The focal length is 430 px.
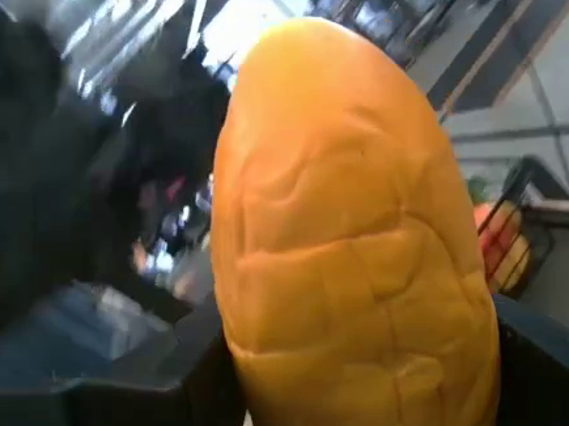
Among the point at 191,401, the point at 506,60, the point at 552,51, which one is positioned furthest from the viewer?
the point at 506,60

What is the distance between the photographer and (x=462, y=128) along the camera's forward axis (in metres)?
2.62

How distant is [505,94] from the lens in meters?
2.47

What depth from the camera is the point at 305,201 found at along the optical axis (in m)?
0.06

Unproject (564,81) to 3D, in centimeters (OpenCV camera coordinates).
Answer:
(146.4, -68.7, 210.1)

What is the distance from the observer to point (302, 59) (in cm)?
6.7

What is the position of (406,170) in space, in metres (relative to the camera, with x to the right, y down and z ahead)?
(0.019, -0.007, 0.065)

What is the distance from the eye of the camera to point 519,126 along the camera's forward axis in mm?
2158

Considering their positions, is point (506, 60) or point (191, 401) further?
point (506, 60)

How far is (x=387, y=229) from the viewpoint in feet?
0.21

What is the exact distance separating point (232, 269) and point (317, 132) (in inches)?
1.04

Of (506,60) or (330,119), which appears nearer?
(330,119)

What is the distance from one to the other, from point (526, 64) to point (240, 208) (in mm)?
3031

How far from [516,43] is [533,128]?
112.2 centimetres

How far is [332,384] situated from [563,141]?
7.170ft

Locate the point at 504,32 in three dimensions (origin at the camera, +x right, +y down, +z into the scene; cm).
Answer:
(166.3, -136.8, 308.2)

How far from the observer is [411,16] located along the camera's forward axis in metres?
4.41

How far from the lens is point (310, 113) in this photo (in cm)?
6.4

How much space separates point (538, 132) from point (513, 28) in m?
1.46

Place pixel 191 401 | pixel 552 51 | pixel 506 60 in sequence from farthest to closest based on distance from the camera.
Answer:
pixel 506 60 > pixel 552 51 > pixel 191 401

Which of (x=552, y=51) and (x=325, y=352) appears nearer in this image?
(x=325, y=352)

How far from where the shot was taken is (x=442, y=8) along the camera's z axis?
14.456 ft

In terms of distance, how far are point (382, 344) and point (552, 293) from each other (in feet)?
1.50
